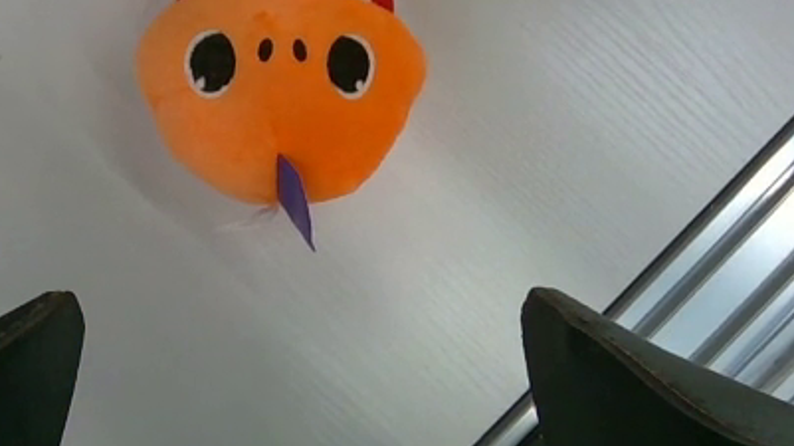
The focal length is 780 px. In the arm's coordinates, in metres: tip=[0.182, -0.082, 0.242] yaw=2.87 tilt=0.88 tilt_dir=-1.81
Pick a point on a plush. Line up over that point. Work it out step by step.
Plush: at (280, 66)
Spot straight below the gripper: (325, 255)
Offset right in the image ≈ -0.014 m
Offset up in the image ≈ 0.074 m
Image right, in the arm's axes = (cos(yaw), sin(yaw)) = (cos(2.87), sin(2.87)) = (-0.963, 0.268)
Image up, in the arm's axes = (-sin(yaw), cos(yaw)) = (-0.268, -0.963)
Move = offset right × image right + offset up × image up = -0.014 × (-0.963, 0.268) + 0.074 × (-0.268, -0.963) = (-0.006, -0.075) m
Target = tip + move = (0.182, -0.082) + (-0.006, -0.075) = (0.176, -0.157) m
Length of the move = √((-0.006)² + (-0.075)²) = 0.075 m
Lined up before the move (within 0.02 m)? 0.075 ≥ 0.02, so no
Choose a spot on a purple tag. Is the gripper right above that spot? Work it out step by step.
Purple tag: at (294, 201)
Spot straight below the gripper: (325, 255)
Offset right in the image ≈ -0.010 m
Offset up in the image ≈ 0.025 m
Image right, in the arm's axes = (cos(yaw), sin(yaw)) = (cos(2.87), sin(2.87)) = (-0.963, 0.268)
Image up, in the arm's axes = (-sin(yaw), cos(yaw)) = (-0.268, -0.963)
Move = offset right × image right + offset up × image up = -0.010 × (-0.963, 0.268) + 0.025 × (-0.268, -0.963) = (0.003, -0.027) m
Target = tip + move = (0.182, -0.082) + (0.003, -0.027) = (0.185, -0.109) m
Length of the move = √(0.003² + (-0.027)²) = 0.027 m
Lined up (within 0.02 m)? 0.027 ≥ 0.02, so no
